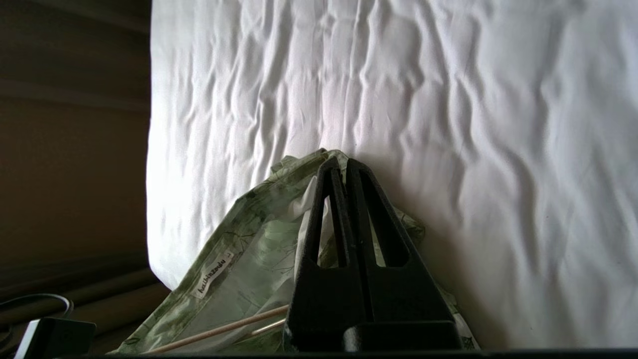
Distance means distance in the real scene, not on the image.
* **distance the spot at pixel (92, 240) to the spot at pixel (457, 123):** 150.2 cm
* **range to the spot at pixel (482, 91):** 29.7 cm
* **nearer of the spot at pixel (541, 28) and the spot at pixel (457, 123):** the spot at pixel (541, 28)
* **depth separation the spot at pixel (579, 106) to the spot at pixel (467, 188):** 6.0 cm
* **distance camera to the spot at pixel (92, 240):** 131.6 cm
